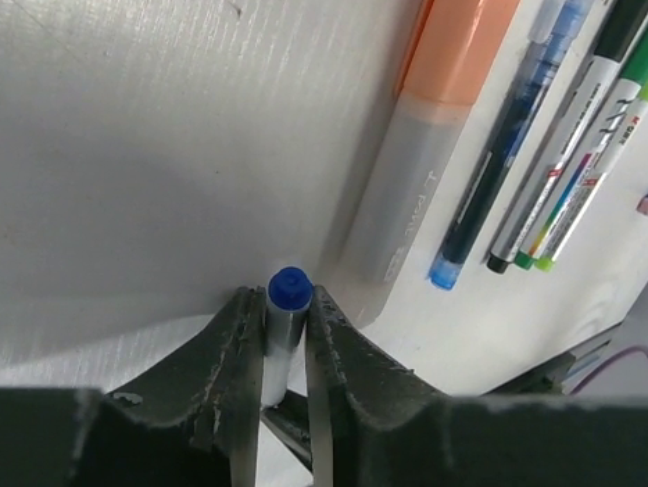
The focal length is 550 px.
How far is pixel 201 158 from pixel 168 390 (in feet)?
0.182

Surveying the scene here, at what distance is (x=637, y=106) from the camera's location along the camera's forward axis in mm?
282

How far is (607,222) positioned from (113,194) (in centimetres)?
36.5

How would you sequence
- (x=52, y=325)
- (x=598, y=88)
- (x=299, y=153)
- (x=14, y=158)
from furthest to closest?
(x=598, y=88), (x=299, y=153), (x=52, y=325), (x=14, y=158)

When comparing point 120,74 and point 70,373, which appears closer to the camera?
point 120,74

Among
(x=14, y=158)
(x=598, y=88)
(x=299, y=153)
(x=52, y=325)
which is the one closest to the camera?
(x=14, y=158)

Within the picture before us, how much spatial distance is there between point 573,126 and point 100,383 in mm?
204

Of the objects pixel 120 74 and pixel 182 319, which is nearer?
pixel 120 74

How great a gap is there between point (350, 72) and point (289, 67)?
20mm

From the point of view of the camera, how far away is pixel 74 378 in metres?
0.121

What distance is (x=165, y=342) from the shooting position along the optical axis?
5.36 inches

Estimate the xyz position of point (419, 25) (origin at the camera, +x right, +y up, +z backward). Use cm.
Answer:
(2.4, 5.6, -13.9)

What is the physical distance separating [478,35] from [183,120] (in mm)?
74

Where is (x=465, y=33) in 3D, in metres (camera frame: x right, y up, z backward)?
(0.034, 0.050, -0.131)

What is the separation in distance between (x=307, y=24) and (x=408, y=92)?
0.036 metres

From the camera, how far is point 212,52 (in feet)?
0.339

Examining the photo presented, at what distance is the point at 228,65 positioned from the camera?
10.8 centimetres

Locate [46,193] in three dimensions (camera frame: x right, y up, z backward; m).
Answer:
(-0.050, 0.009, -0.094)

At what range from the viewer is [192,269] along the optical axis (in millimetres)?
130

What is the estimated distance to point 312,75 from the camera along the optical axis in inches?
4.93

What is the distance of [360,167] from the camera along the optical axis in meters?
0.156

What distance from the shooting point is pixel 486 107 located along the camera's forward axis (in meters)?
0.189
